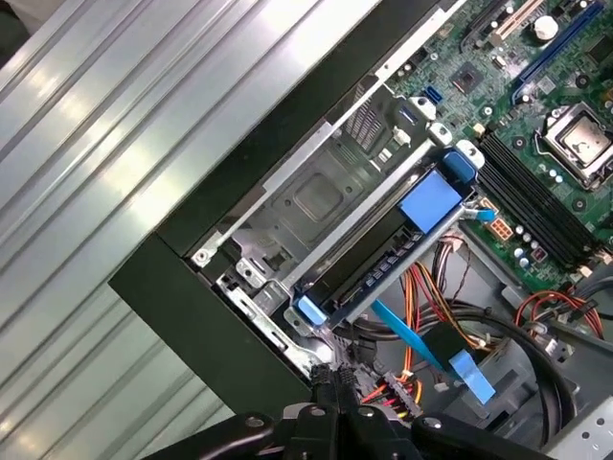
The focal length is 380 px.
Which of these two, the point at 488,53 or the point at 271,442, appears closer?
the point at 271,442

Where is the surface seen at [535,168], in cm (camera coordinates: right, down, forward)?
(20.0, -5.8, 32.8)

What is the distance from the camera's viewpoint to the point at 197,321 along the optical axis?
7.19 inches

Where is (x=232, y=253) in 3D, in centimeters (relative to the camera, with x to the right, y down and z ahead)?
(-3.6, 0.9, 18.5)

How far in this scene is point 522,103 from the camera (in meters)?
0.32

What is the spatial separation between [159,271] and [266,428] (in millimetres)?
105

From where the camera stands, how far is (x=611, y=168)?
32.3 cm

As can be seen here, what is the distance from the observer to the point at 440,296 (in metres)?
0.28

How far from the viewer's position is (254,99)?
352mm

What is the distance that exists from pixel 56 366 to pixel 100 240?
131mm

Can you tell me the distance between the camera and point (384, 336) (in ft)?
0.91

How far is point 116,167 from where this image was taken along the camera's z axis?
1.175ft

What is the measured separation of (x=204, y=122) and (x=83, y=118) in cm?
11.6

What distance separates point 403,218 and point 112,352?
0.31 metres

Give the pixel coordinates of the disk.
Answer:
(374,264)

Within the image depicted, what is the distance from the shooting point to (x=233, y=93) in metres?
0.35
